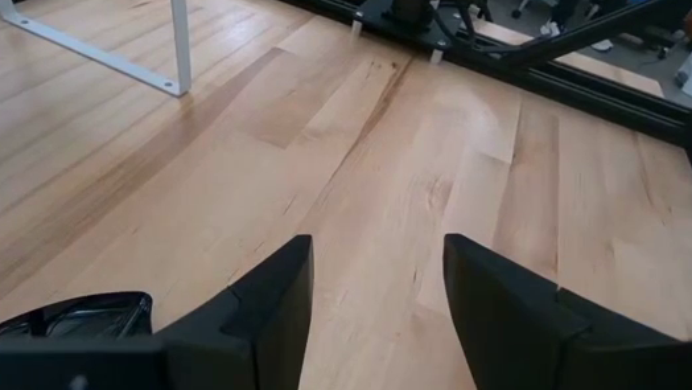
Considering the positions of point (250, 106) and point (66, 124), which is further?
point (250, 106)

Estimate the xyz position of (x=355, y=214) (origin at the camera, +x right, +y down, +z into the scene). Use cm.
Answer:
(0.7, 1.5, 32.7)

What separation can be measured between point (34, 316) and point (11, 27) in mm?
364

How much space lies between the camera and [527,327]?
0.220 ft

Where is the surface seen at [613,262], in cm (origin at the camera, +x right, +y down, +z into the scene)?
(21.6, 5.4, 34.6)

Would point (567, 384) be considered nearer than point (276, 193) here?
Yes

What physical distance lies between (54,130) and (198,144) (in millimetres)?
109

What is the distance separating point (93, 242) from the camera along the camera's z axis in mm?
266

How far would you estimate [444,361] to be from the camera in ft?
0.84

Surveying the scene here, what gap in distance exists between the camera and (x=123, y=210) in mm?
287

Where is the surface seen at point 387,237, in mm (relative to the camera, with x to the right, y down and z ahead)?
(31, 31, 317)

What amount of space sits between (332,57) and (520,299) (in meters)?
0.47

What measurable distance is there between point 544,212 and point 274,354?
1.174 feet

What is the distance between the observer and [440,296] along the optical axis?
0.29 meters

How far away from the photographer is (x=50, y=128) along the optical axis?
32.8 centimetres

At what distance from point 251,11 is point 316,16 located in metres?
0.09

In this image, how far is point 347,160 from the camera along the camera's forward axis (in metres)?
0.37

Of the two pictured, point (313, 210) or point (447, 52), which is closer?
point (313, 210)

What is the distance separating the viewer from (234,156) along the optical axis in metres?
0.35

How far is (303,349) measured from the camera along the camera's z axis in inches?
3.66

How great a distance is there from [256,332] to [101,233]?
255 mm

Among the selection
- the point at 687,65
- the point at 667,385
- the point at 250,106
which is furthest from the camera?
the point at 687,65

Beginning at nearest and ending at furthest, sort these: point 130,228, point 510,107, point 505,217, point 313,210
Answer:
point 130,228, point 313,210, point 505,217, point 510,107
